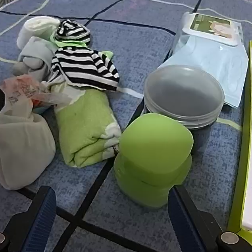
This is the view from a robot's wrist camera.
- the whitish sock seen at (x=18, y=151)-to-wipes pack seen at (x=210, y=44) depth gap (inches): 1.8
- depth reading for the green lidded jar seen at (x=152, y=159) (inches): 6.2
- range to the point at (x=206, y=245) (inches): 2.9
